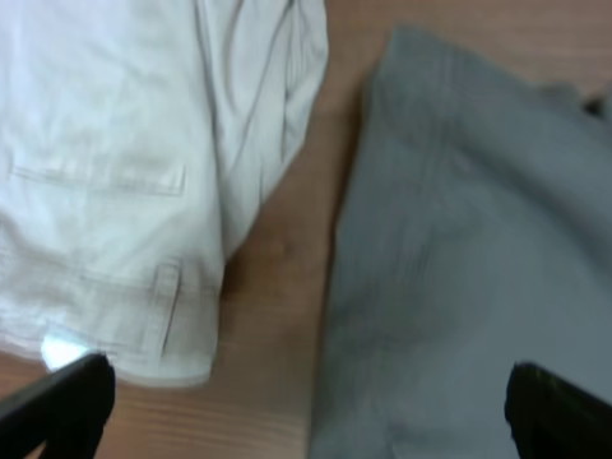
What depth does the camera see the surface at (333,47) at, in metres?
0.280m
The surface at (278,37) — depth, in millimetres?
252mm
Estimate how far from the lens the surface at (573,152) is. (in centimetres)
25.6cm
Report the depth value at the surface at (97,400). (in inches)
3.5in
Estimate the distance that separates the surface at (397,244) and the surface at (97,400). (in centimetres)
21.3cm
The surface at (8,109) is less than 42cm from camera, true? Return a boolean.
true
